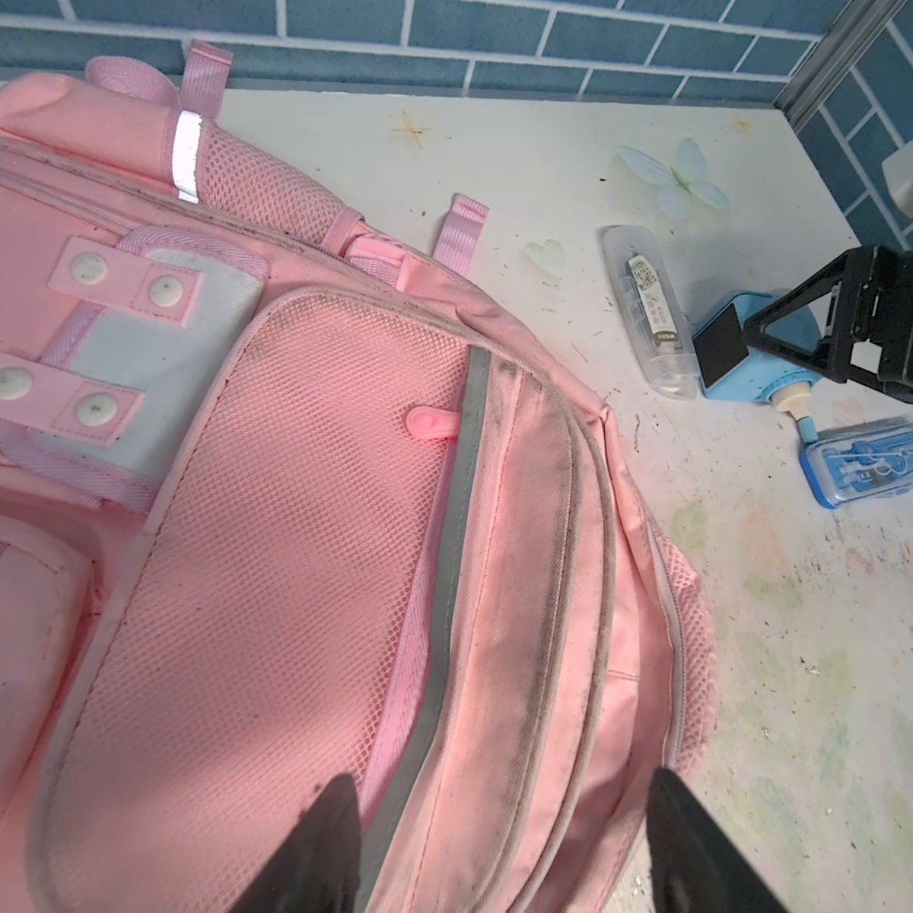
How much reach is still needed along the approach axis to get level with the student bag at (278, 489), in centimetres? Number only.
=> 12.1
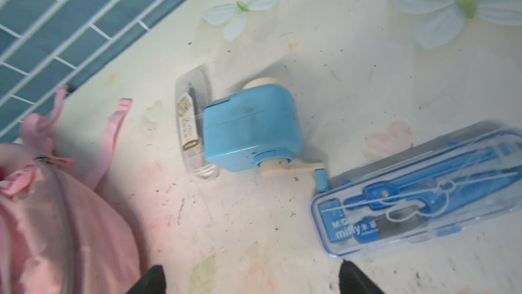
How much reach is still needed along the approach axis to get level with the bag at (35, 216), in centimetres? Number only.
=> 11.0
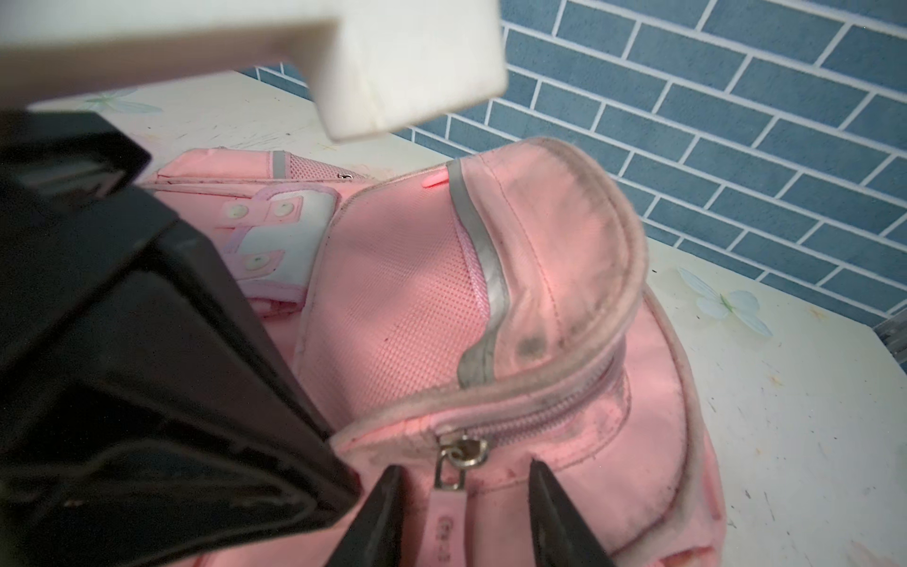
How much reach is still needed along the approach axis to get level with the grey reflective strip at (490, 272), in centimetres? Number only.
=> 4.4
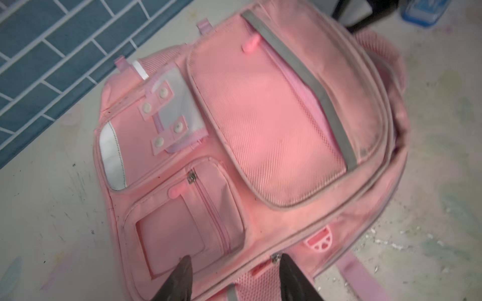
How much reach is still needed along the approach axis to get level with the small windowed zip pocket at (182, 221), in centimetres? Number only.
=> 8.6
